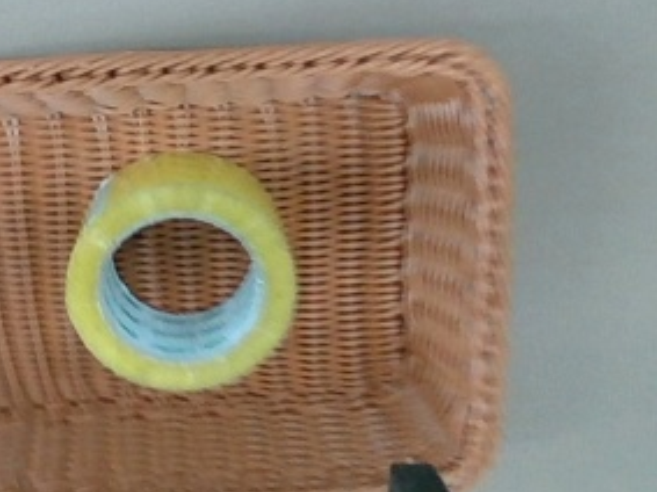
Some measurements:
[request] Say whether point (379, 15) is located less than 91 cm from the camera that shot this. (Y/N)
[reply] Y.
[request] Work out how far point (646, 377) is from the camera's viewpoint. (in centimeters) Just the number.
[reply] 55.6
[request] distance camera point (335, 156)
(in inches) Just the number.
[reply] 18.6
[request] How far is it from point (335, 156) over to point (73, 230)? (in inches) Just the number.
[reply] 5.6
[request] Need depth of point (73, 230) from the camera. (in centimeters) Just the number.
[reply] 46.5
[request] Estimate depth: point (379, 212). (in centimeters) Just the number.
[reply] 48.9
